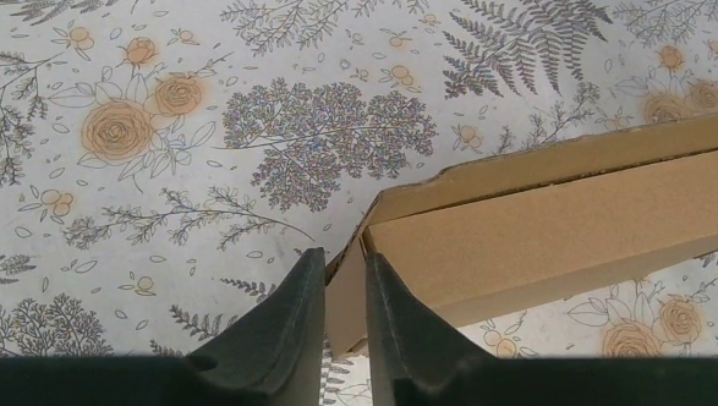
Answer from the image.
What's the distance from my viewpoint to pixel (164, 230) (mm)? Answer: That's 287 millimetres.
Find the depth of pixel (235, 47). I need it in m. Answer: The camera is 0.334 metres from pixel (235, 47).
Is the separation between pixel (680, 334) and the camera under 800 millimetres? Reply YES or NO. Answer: YES.
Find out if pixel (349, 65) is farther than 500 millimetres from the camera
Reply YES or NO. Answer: NO.
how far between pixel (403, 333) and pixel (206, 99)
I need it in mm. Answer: Close to 265 millimetres.
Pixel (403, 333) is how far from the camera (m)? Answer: Depth: 0.089 metres.
